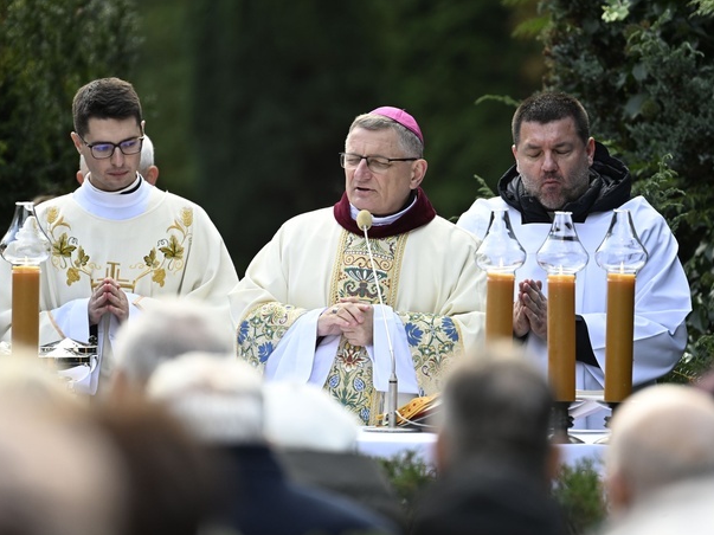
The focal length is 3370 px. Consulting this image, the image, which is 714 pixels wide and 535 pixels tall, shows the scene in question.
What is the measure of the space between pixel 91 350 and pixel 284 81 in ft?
92.7

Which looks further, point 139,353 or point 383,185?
point 383,185

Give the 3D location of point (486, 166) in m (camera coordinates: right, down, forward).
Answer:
(1.39, -1.09, 36.21)

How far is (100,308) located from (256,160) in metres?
27.4

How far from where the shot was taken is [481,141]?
36.7m

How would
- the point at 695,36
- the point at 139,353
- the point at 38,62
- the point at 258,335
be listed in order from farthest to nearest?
the point at 38,62 → the point at 695,36 → the point at 258,335 → the point at 139,353

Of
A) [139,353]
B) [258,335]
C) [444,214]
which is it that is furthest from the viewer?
[444,214]

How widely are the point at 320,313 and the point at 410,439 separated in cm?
237

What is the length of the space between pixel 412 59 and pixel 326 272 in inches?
1020

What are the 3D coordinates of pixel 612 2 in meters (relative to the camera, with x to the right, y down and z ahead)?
(1.32, -1.37, 17.43)

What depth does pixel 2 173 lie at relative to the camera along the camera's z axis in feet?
74.3

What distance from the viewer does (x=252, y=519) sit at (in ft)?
21.2

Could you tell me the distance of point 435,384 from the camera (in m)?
12.5

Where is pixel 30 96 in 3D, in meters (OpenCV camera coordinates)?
(-2.27, -1.19, 23.43)

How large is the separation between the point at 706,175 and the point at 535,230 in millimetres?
3514

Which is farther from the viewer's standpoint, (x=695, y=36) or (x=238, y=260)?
(x=238, y=260)

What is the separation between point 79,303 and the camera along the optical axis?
12623mm

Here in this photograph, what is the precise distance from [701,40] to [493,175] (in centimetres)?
1954

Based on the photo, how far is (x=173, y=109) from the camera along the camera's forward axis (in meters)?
44.7

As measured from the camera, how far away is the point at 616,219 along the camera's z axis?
10738 mm

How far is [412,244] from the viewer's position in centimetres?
1331

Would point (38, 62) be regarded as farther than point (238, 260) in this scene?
No

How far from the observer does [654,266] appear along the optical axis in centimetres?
1348
